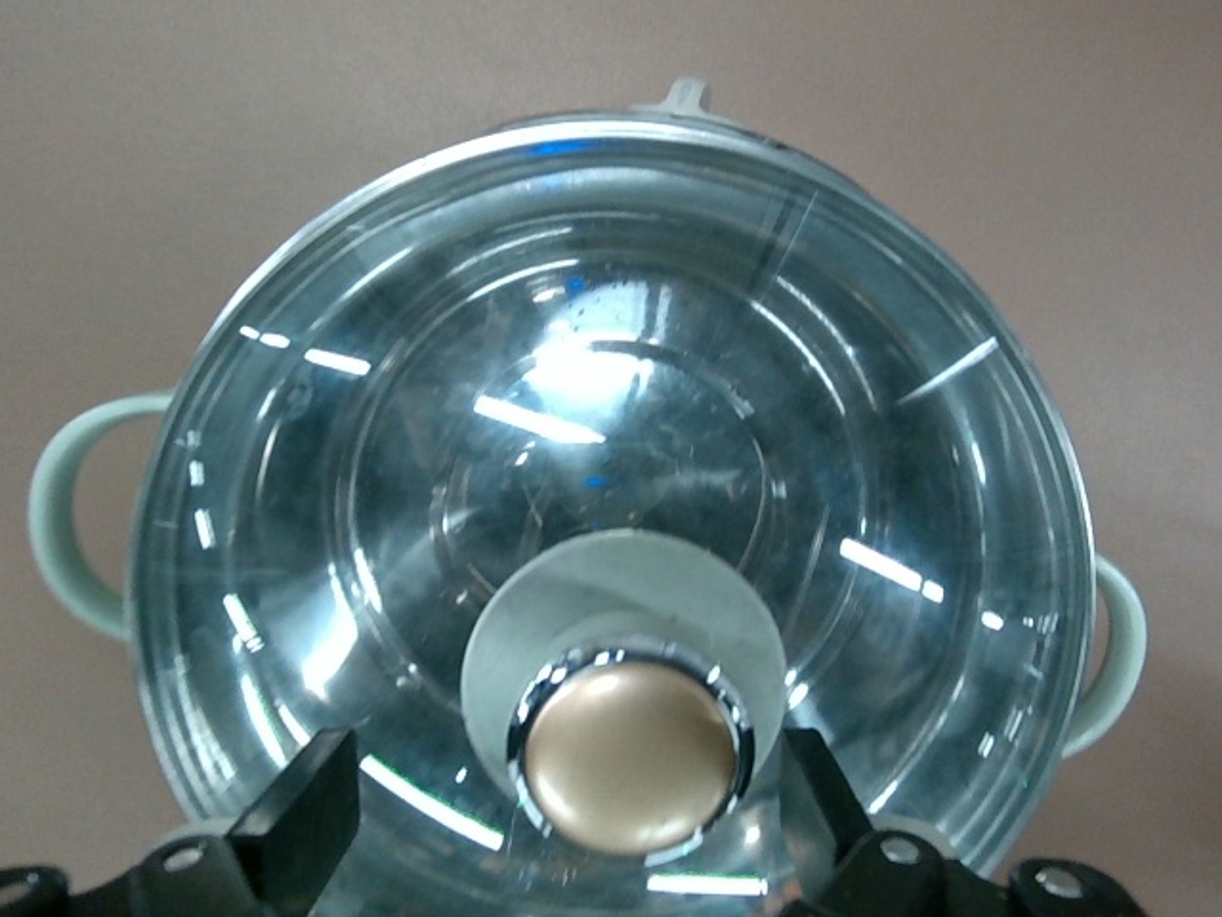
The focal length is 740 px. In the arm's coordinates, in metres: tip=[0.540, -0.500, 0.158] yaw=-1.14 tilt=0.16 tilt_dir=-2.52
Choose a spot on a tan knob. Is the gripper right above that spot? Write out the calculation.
Tan knob: pixel (631, 763)
Spot straight below the gripper: (570, 746)
Gap right in the image ≈ 0.012 m
Gap up in the image ≈ 0.017 m (measured parallel to the ground, though from here the point appears below the landing spot)
Image right, in the arm's axes = (cos(yaw), sin(yaw)) = (cos(-1.14), sin(-1.14)) = (0.418, -0.909)
Image up, in the arm's axes = (-sin(yaw), cos(yaw)) = (0.909, 0.418)
Move = gap right × image right + gap up × image up = 0.012 × (0.418, -0.909) + 0.017 × (0.909, 0.418) = (0.020, -0.004) m
Goal = tip + move = (0.540, -0.500) + (0.020, -0.004) = (0.560, -0.504) m
Length of the move = √(0.020² + (-0.004)²) = 0.02040 m
Lined up (within 0.02 m)? 0.02040 ≥ 0.02, so no
